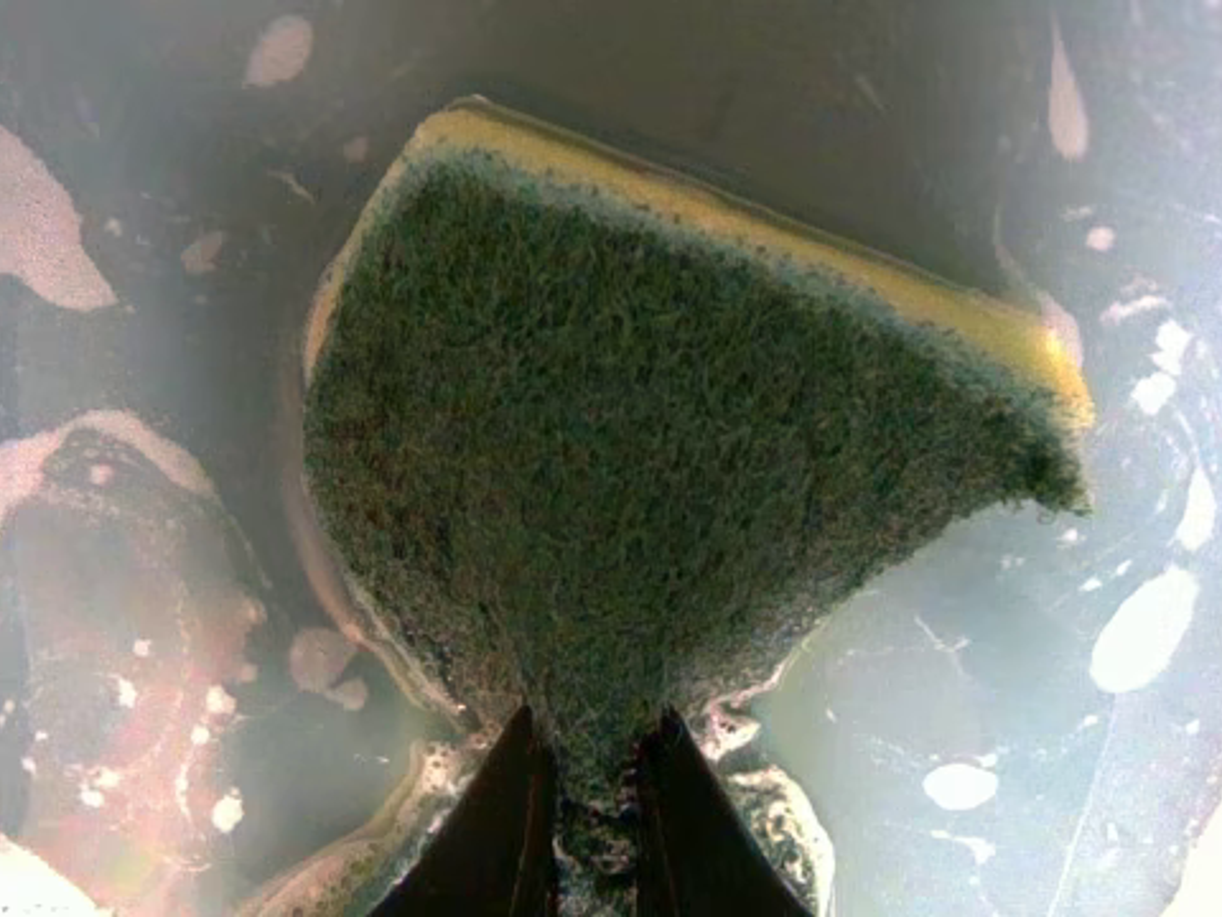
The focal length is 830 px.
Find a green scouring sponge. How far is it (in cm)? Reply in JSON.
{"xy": [665, 408], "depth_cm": 8.6}
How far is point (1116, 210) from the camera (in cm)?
9.0
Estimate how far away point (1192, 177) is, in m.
0.09
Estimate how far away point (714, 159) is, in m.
0.09
